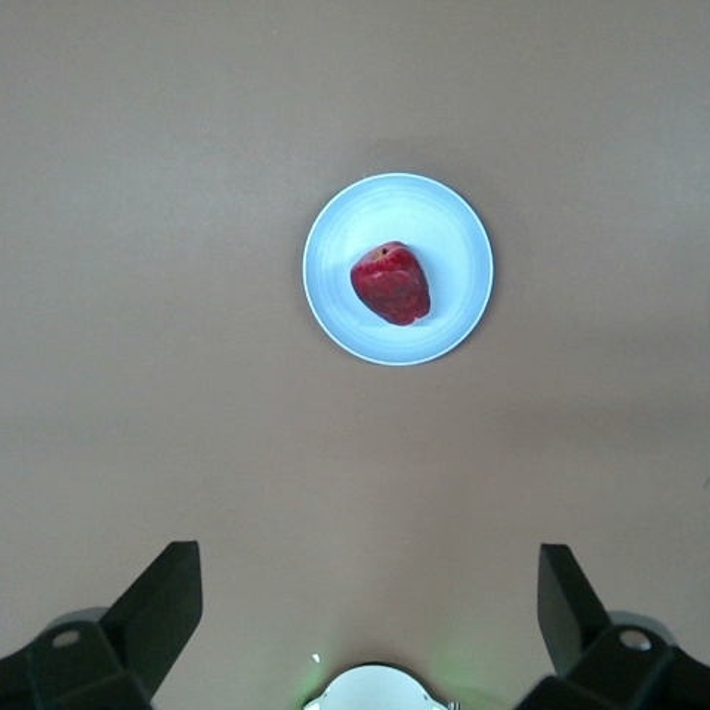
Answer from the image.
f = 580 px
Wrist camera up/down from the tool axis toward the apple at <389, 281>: up
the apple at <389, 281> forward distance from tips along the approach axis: 0.399 m
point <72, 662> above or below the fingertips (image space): below
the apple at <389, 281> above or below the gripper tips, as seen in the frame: above
